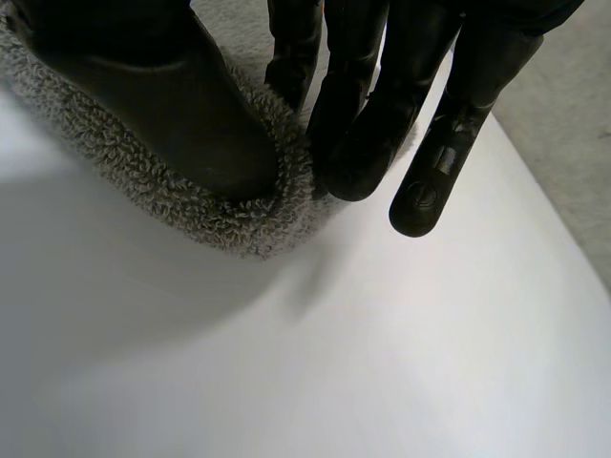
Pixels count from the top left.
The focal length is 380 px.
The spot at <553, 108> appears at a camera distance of 56.4 cm.
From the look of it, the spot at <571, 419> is 32.3 cm from the camera.
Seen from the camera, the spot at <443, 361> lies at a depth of 23.6 cm.
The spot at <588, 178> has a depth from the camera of 56.4 cm.
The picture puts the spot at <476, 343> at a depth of 26.5 cm.
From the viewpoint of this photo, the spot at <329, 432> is 17.6 cm away.
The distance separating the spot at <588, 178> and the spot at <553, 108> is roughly 12.0 cm.
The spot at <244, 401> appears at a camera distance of 15.8 cm.
